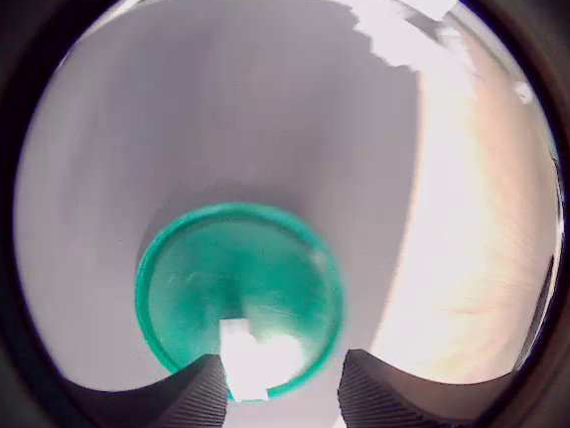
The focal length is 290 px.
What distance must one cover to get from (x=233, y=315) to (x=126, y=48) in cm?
15.5

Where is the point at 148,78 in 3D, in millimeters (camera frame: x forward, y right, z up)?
(97, -65, 63)

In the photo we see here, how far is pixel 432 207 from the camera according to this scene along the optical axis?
116mm

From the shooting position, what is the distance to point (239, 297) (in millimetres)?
99

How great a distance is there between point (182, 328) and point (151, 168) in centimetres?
6.5

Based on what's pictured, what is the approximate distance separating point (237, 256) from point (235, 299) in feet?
0.054

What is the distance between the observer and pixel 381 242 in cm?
11.2

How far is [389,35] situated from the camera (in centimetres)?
11.4

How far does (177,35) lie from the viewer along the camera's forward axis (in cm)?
9.8

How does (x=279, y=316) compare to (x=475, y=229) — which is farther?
(x=475, y=229)

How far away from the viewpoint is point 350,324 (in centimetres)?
10.9

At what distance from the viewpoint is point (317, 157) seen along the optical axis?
107mm

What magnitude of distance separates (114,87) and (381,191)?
5.51 inches

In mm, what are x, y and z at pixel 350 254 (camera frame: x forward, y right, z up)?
(110, 26, -16)

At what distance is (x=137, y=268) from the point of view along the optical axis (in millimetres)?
97

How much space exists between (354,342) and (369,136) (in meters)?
0.090

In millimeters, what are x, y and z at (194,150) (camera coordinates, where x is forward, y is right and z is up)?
(100, -35, 24)

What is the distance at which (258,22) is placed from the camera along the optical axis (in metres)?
0.104

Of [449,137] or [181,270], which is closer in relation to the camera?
[181,270]
